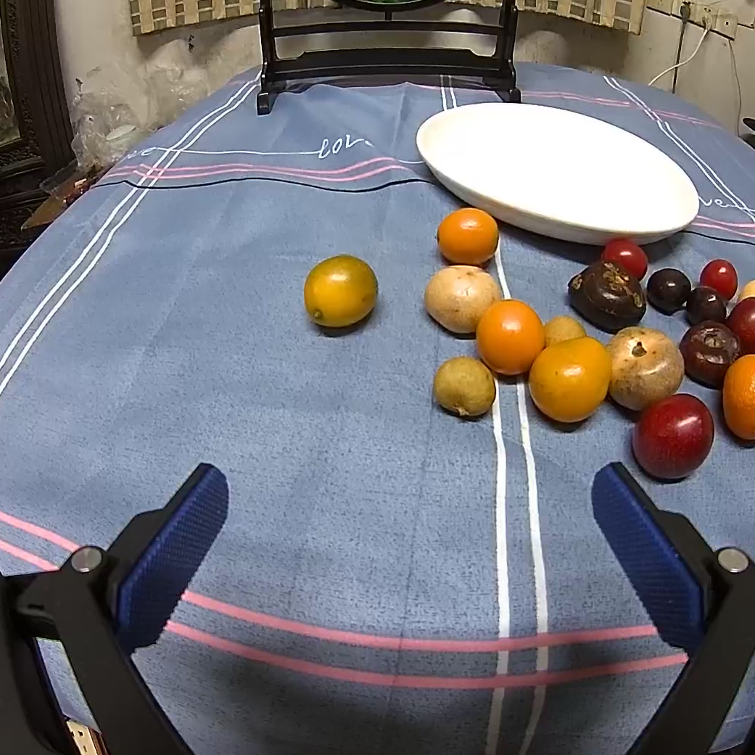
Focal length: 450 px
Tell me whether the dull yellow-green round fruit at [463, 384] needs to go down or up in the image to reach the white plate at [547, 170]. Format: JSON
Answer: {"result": "up"}
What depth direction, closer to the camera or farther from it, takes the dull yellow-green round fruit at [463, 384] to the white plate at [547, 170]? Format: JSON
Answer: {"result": "farther"}
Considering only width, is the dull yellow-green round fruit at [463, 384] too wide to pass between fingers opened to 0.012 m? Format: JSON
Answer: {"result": true}
